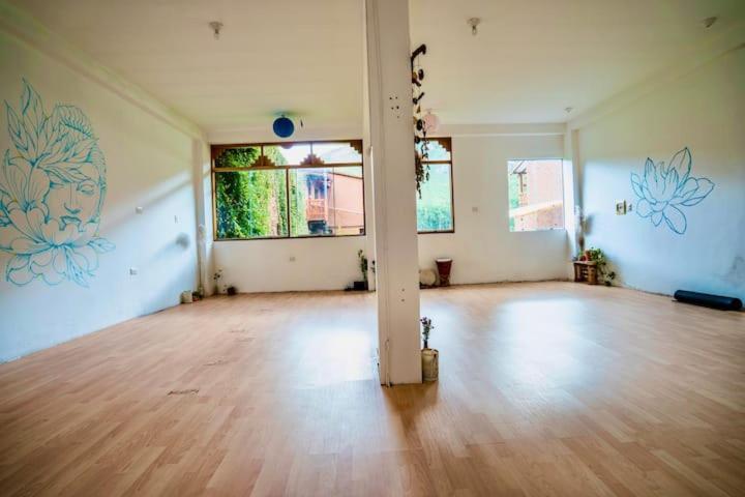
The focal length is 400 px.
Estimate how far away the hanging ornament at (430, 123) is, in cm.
329.7
